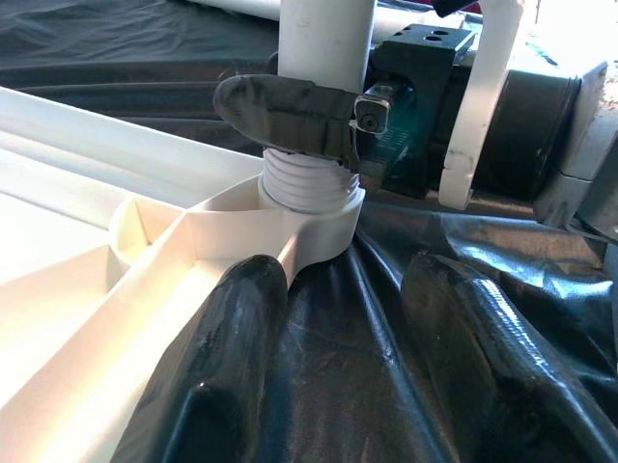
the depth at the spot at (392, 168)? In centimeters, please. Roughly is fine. 12 cm
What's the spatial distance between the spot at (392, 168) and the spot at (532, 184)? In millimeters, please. 39 mm
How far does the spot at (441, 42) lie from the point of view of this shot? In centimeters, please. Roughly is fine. 11 cm
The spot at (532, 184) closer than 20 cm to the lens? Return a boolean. true
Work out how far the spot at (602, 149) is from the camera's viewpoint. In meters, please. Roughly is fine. 0.09 m
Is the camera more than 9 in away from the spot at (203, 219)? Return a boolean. false
